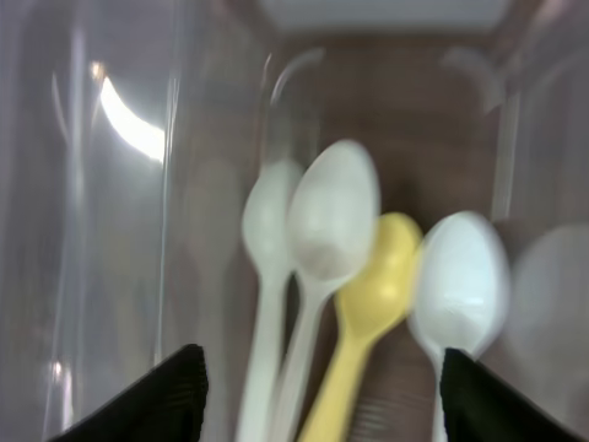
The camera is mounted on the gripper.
### What's the distance from my viewpoint to pixel (x=469, y=252)?
16.1 centimetres.

### Checking: how far is pixel (x=50, y=394) from my camera right now?
24.0 centimetres.

### How far away from the viewer does pixel (x=230, y=415) sit?
20.9 centimetres.

